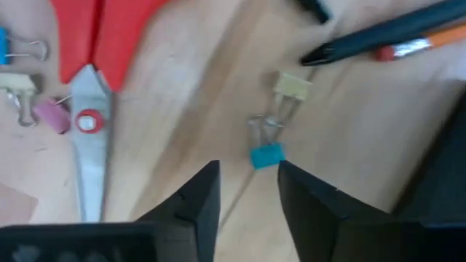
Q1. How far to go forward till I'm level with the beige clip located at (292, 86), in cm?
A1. 1.8 cm

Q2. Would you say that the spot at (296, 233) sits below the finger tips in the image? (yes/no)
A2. Yes

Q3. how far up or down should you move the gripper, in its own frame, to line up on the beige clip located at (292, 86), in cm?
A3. Up: 3.6 cm

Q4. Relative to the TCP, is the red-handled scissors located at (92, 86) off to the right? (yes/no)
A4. No

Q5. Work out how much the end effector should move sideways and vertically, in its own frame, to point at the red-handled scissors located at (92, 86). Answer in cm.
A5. Left: 7.1 cm, then up: 3.8 cm

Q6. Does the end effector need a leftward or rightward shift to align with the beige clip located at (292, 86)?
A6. Right

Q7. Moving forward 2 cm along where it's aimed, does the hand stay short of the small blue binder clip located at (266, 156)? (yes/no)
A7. No

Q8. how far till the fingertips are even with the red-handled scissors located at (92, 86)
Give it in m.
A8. 0.007 m

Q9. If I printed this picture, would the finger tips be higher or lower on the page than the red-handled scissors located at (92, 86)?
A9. Lower

